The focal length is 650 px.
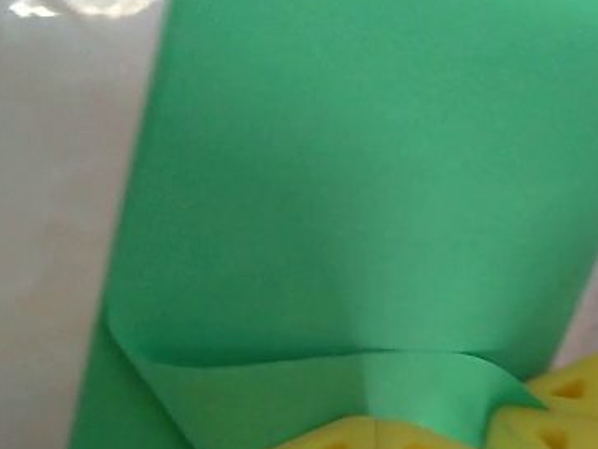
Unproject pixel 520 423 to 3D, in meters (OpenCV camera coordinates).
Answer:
(0.034, 0.031, 0.097)

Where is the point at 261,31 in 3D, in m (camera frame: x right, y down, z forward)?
(-0.004, -0.019, 0.066)

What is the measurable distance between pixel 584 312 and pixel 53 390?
0.356 ft

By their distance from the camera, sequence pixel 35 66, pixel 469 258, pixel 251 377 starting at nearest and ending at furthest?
1. pixel 35 66
2. pixel 251 377
3. pixel 469 258

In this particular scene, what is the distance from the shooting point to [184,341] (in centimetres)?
7.2

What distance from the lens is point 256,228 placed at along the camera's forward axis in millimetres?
73

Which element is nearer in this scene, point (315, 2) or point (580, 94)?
point (315, 2)

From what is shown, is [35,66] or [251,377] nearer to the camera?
[35,66]

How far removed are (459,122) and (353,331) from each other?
33mm

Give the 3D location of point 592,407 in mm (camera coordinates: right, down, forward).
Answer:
(45, 28, 94)

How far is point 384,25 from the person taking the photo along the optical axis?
0.075 meters

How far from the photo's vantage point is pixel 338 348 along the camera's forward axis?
0.088m

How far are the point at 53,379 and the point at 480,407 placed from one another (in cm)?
6.9

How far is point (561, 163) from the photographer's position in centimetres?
10.8

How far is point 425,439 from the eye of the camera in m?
0.082

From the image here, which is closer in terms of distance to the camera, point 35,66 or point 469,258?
point 35,66

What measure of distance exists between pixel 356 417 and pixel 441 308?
0.071ft

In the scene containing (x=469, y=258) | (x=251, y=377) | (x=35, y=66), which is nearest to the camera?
(x=35, y=66)

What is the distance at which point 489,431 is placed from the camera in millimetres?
102

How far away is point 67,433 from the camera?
6.7cm

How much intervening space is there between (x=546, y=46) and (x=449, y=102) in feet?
0.073

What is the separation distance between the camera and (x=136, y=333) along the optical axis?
0.225ft
